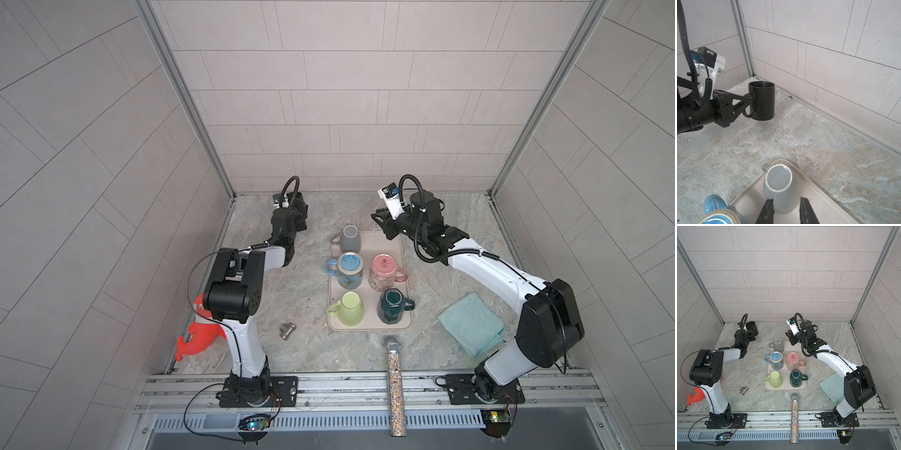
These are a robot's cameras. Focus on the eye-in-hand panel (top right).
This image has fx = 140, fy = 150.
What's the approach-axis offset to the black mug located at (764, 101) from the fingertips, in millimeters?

326 millimeters

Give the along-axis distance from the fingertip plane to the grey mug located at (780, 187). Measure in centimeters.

11.6 centimeters

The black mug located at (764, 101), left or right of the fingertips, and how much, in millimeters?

60 millimeters left

